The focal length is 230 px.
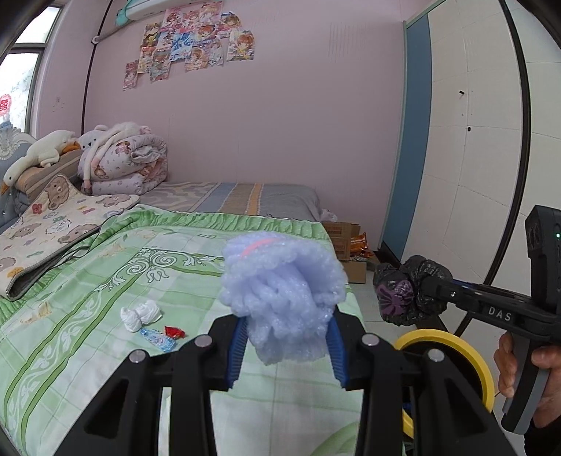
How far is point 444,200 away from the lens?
3.155 feet

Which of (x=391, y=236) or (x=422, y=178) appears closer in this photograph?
(x=422, y=178)

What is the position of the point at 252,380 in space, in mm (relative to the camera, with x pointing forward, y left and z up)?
(270, 42, -219)

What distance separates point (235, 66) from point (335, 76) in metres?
0.741

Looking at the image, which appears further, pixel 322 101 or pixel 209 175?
pixel 209 175

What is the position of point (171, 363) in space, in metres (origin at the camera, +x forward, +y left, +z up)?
(0.065, 0.041, -0.050)

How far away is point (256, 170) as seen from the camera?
1668mm

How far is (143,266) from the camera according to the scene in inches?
20.78

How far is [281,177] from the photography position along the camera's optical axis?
1676mm

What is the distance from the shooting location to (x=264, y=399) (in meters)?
0.240

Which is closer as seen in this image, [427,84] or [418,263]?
[418,263]

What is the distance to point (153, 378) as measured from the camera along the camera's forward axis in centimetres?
5.9

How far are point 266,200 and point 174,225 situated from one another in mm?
559

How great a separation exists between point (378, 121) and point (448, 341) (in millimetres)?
1570

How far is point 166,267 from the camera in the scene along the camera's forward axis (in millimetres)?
537

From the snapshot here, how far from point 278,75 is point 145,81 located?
1.162 meters

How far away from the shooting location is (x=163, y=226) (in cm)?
81.3

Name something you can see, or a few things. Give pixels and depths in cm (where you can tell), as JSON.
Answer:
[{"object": "wardrobe", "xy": [487, 158]}, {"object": "white wad", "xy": [140, 314], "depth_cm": 33.9}, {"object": "blue wrapper", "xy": [157, 336], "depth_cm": 32.6}, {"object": "green bedspread", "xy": [102, 286], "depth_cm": 41.6}, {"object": "red wrapper", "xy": [174, 332], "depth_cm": 32.9}]
